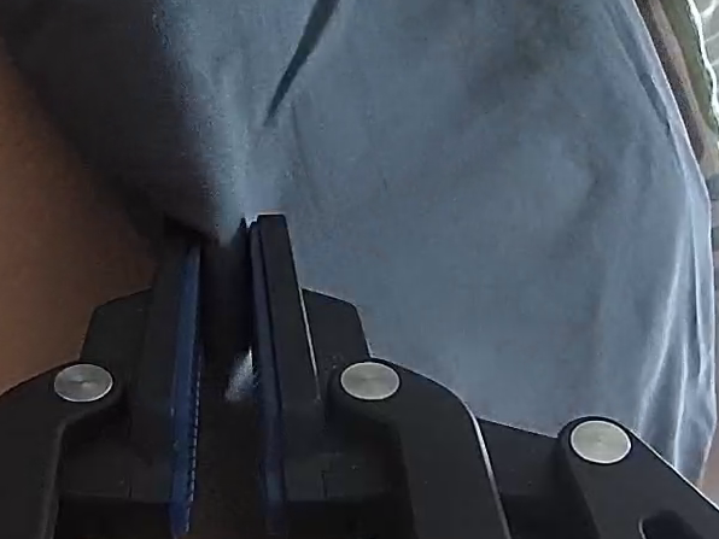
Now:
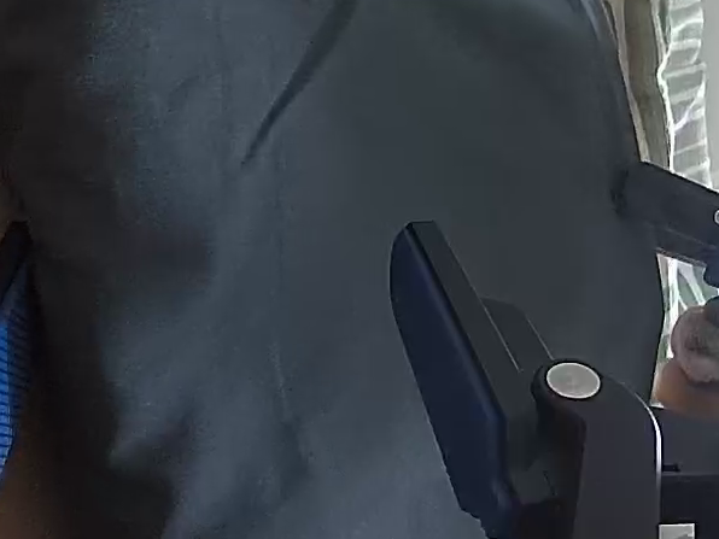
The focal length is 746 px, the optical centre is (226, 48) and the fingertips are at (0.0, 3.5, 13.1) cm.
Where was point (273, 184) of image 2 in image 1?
[294, 143]
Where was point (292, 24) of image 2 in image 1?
out of view
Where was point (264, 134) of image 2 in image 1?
[280, 99]
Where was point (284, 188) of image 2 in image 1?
[305, 145]
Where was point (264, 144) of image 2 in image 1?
[281, 108]
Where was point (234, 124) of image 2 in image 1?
[255, 94]
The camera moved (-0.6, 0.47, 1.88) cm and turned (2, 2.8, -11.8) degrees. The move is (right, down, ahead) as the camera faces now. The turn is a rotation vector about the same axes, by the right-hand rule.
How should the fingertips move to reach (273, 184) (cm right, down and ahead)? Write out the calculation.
Match in image 1: (294, 143)
Lens distortion: small
Corrected for the turn = (294, 143) rotated by (-2, -2.8, 11.8) degrees = (234, 177)
Shift in x = 234 − 273 = -39 px
Pixels from centre = 234 − 226 = 8 px
Depth = (focal length × move right − pixels from centre × move ahead) / shift = (746 × (-0.6) − 8 × 1.88) / (-39) = (-447.6 − 15.04) / (-39) = -462.64 / (-39) = 11.9 cm
Right of the camera = (x − centre x) × depth / focal length = (273 − 226) × 11.9 / 746 = 0.7 cm
Down from the camera = (y − centre y) × depth / focal length = (184 − 48) × 11.9 / 746 = 2.2 cm
Offset = (right, down, depth) − fingertips = (0.7, 2.2, 11.9) − (0.0, 3.5, 13.1) = (0.7, -1.3, -1.2) cm
Between the fingers? maybe
